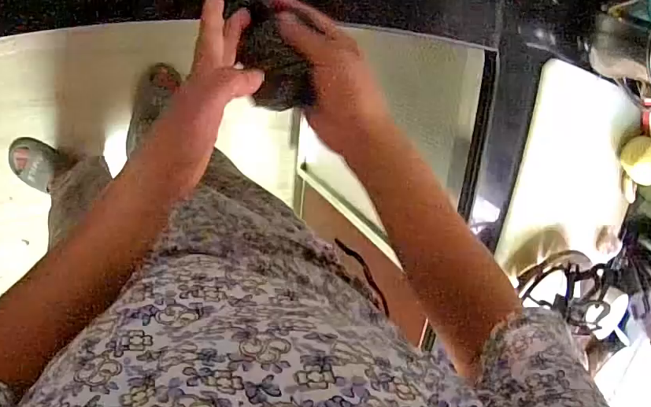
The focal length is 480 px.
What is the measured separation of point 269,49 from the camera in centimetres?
36.6

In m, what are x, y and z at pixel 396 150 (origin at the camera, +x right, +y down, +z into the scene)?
(0.053, -0.040, 0.355)

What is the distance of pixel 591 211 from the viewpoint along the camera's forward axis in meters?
0.750

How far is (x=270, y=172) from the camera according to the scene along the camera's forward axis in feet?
4.913

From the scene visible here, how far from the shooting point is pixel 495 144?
631mm

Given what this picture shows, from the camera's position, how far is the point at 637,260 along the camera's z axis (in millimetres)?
878

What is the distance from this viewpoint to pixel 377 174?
0.367m

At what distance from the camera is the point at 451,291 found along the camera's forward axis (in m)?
0.363

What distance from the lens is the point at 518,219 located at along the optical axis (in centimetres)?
67.9

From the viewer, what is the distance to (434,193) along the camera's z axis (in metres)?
0.363
